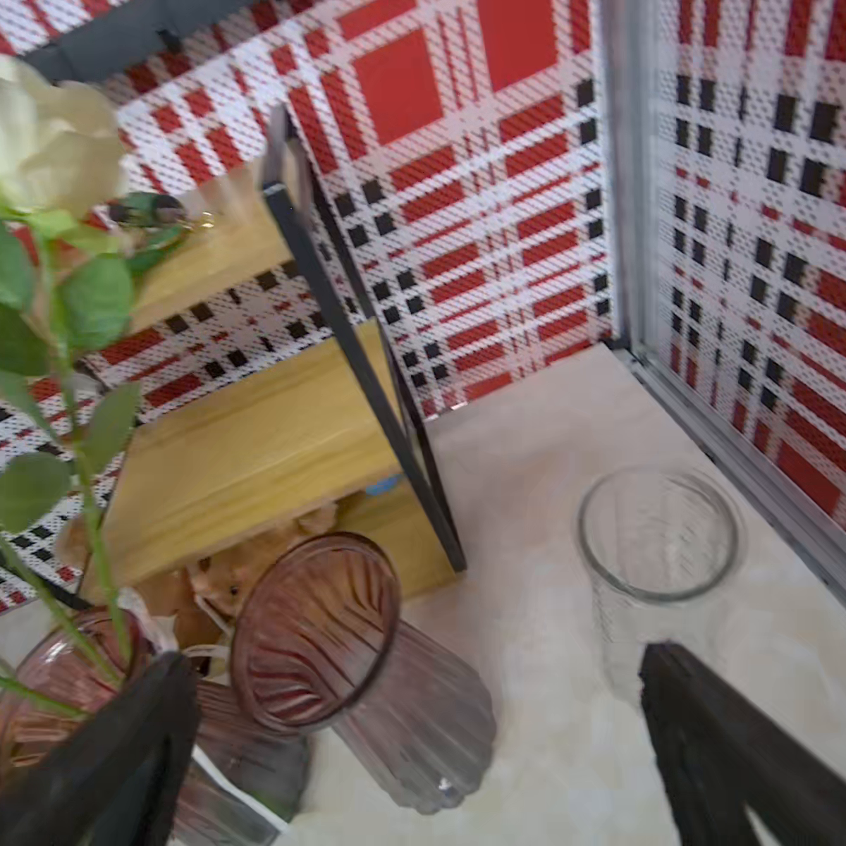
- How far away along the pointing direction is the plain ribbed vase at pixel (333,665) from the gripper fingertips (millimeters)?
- 128 millimeters
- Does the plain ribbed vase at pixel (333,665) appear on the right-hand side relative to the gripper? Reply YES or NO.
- NO
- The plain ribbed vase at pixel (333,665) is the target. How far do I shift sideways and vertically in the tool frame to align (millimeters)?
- left by 50 millimeters; down by 162 millimeters
